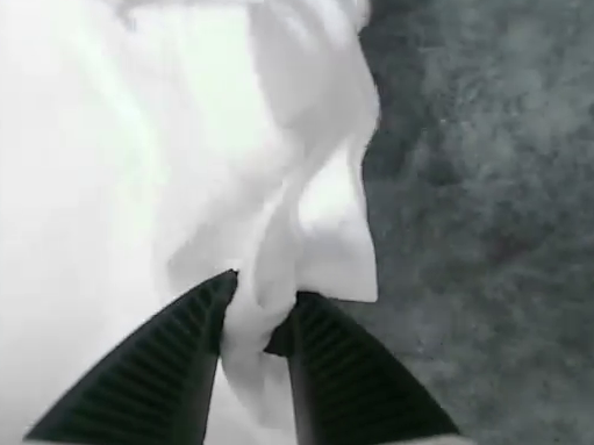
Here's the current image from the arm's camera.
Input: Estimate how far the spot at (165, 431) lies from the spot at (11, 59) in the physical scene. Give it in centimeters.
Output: 10.1 cm.
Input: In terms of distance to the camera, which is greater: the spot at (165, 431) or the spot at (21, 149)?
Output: The spot at (21, 149).
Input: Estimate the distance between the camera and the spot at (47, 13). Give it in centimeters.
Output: 12.2 cm.
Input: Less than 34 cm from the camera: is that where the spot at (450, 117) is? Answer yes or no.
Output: Yes.
